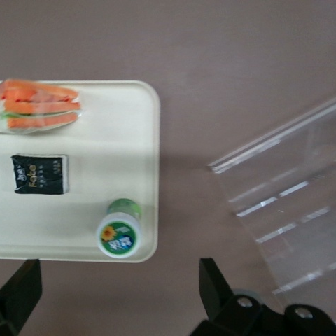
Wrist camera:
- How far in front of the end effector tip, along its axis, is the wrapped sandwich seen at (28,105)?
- 15.8 centimeters forward.
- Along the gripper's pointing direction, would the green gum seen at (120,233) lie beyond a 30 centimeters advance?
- No
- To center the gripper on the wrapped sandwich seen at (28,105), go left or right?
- My answer: left.
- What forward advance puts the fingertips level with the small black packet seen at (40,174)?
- 21.8 centimeters ahead.
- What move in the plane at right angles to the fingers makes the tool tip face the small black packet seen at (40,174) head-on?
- About 12.8 centimeters to the left and 1.7 centimeters up.
